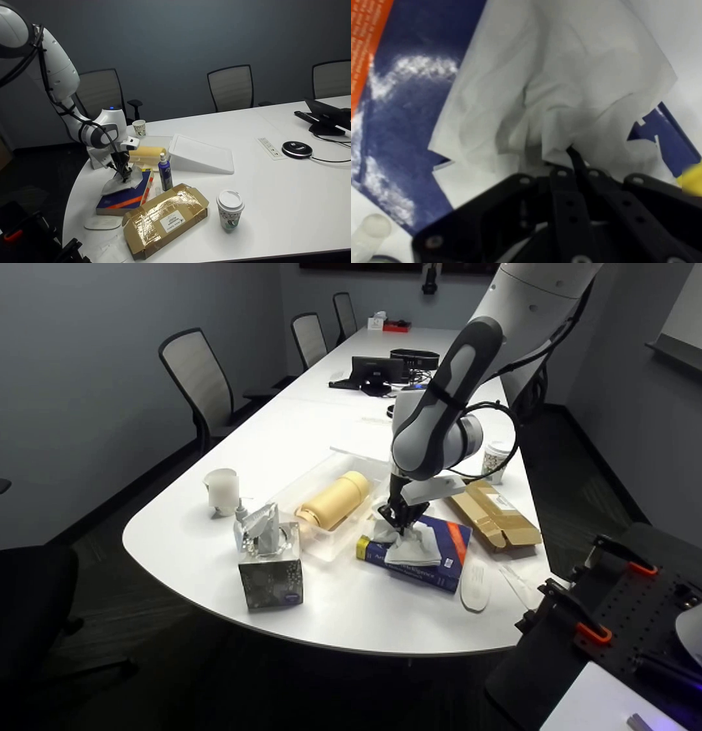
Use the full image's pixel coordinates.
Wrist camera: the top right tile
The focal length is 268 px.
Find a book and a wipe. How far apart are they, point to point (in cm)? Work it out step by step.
Book: pixel (404, 120), depth ≈ 15.5 cm
Wipe: pixel (561, 77), depth ≈ 14.9 cm
Offset across the image ≈ 9.2 cm
Depth offset = 15.5 − 14.9 = 0.6 cm
Straight-line distance = √(offset across the image² + depth offset²) = √(9.2² + 0.6²) = 9.2 cm
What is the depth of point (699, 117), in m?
0.213
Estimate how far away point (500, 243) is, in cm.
10.7
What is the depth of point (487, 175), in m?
0.163
